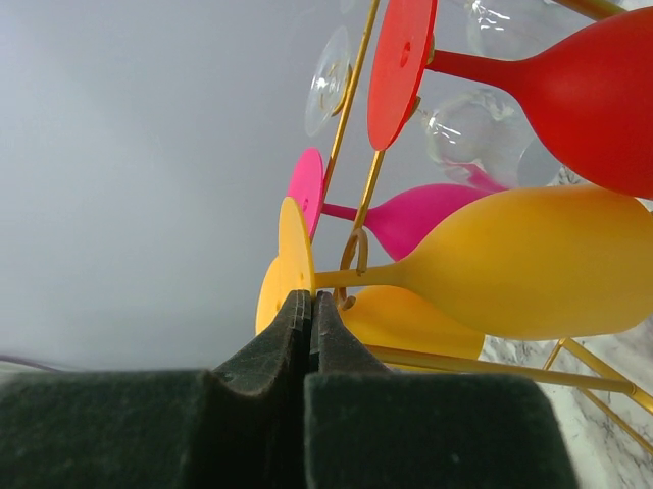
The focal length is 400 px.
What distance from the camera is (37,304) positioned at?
691 mm

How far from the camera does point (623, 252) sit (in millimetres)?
171

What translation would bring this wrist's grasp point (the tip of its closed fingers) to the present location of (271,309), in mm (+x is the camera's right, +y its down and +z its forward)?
(-37, 26, 146)

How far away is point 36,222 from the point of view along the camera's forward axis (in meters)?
0.607

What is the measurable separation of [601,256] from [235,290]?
0.617 meters

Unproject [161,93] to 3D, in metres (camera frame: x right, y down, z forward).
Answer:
(-0.222, -0.204, 0.525)

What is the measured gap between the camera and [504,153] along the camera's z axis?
0.286 m

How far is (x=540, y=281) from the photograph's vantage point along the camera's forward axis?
0.166 meters

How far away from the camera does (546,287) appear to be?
0.547 feet

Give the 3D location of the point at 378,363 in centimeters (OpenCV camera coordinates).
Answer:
(1.0, 2.4, 8.2)

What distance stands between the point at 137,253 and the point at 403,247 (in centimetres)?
51.9

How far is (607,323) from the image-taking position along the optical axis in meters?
0.181

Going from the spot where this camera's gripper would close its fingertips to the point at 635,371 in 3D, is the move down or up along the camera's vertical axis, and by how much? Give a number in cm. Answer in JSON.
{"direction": "down", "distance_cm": 9.7}

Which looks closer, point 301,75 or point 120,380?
point 120,380

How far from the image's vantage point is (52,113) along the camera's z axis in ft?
1.724

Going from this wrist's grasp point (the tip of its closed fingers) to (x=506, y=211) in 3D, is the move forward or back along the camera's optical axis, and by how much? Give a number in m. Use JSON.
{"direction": "forward", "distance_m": 0.027}

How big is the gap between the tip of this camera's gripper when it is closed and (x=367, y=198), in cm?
6.3

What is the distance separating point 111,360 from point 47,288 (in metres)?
0.190

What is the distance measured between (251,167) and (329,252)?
19.4 centimetres

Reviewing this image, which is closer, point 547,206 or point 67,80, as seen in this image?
point 547,206

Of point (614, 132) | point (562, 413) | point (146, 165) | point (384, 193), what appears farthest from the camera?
point (384, 193)

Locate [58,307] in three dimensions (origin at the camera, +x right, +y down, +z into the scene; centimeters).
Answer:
(-47.9, 10.6, 69.8)

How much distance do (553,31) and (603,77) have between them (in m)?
0.130

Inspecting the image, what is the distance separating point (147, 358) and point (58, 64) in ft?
1.749

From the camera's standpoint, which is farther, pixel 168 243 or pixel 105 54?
pixel 168 243

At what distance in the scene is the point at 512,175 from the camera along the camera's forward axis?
0.972 ft

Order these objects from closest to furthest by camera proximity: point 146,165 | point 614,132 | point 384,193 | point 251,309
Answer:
point 614,132 < point 146,165 < point 384,193 < point 251,309
